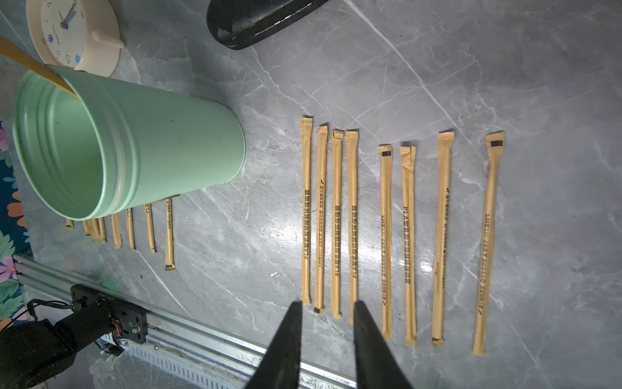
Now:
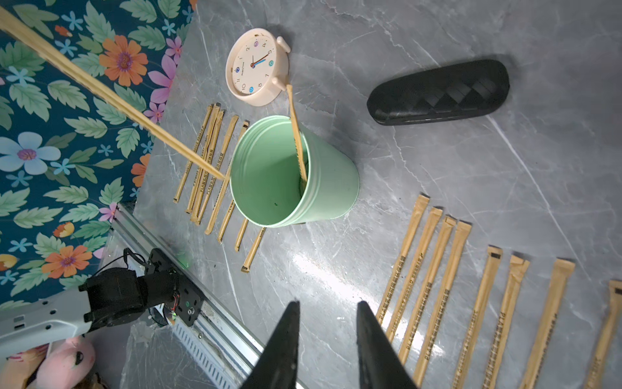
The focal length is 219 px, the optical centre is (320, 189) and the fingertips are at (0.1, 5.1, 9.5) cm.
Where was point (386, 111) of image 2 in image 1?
[227, 27]
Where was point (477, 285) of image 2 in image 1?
[378, 190]
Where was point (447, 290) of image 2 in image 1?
[354, 206]
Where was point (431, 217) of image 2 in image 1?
[319, 138]
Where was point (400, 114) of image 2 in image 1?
[243, 26]
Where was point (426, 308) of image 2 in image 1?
[342, 231]
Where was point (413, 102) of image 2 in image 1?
[248, 4]
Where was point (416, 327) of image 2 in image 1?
[338, 253]
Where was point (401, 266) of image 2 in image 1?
[308, 201]
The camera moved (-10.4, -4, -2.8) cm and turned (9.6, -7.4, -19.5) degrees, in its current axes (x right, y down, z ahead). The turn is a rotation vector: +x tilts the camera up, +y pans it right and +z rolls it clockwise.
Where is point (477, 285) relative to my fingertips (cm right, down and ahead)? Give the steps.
In image 1: (378, 190)
Lens distortion: small
Without the rotation = (378, 190) rotated by (-9.6, 7.4, 19.5) degrees = (400, 253)
Shift in x = 400 - 477 = -77 px
Pixels from centre = 400 - 320 = 80 px
Depth = (focal length × move right - pixels from centre × move ahead) / shift = (219 × (-10.4) - 80 × (-2.8)) / (-77) = (-2277.6 - (-224)) / (-77) = -2053.6 / (-77) = 26.7 cm
Right of the camera ≈ 19.0 cm
Down from the camera ≈ 11.0 cm
From the fingertips = (right, down, depth) - fingertips = (19.0, 11.0, 26.7) - (0.1, 5.1, 9.5) = (18.9, 5.9, 17.2) cm
If I closed now, would that point be between the fingertips? no
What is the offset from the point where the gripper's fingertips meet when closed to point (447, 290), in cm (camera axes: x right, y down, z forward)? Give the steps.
In image 1: (354, 206)
Lens distortion: small
Without the rotation = (354, 206) rotated by (-9.6, 7.4, 19.5) degrees = (370, 260)
Shift in x = 370 - 447 = -77 px
Pixels from centre = 370 - 320 = 50 px
Depth = (focal length × move right - pixels from centre × move ahead) / shift = (219 × (-10.4) - 50 × (-2.8)) / (-77) = (-2277.6 - (-140)) / (-77) = -2137.6 / (-77) = 27.8 cm
Right of the camera ≈ 16.1 cm
Down from the camera ≈ 12.0 cm
From the fingertips = (right, down, depth) - fingertips = (16.1, 12.0, 27.8) - (0.1, 5.1, 9.5) = (16.0, 6.9, 18.3) cm
If I closed now, would that point be between the fingertips? no
